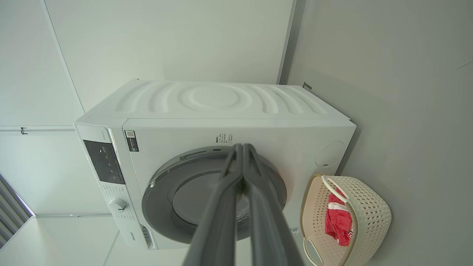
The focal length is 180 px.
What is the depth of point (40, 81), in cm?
107.0
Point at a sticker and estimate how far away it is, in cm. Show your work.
Location: (130, 136)
Edge pixels: (129, 130), (134, 151)
Apparent size = sqrt((134 - 129)^2 + (151 - 130)^2) = 22 px
True size ≈ 5.9 cm
Distance from the camera = focal length * true size / apparent size = 180 * 5.9 / 22 = 48.3 cm
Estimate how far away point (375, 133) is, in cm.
49.5
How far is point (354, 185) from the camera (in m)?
0.496
